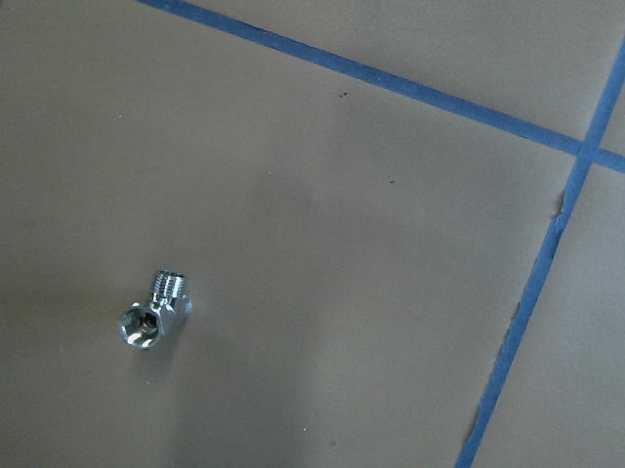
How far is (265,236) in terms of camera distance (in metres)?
0.300

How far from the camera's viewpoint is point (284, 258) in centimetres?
30.0

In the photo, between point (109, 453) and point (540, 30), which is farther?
point (109, 453)

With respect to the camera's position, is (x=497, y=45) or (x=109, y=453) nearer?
(x=497, y=45)

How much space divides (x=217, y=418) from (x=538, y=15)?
1.109 ft

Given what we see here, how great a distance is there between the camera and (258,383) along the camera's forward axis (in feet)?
0.997

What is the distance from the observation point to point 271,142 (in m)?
0.297

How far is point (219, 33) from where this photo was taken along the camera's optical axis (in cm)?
29.6

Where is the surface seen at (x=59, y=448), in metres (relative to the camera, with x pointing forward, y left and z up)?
(0.312, 0.177, -0.150)

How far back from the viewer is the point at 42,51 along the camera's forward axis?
0.302 metres

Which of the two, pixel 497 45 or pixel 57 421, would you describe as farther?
pixel 57 421

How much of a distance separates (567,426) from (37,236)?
37.6 cm

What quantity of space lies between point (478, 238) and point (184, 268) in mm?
195

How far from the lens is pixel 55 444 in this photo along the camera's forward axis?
12.27 inches

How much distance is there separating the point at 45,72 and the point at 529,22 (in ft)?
1.048

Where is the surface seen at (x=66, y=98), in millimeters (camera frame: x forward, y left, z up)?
(302, 166, 90)

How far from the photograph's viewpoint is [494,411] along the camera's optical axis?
0.976ft

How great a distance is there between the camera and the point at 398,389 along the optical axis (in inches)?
11.80

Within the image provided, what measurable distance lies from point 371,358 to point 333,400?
0.038m

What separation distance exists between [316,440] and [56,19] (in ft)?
1.089

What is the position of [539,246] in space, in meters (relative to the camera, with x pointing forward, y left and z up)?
(0.292, -0.146, -0.009)
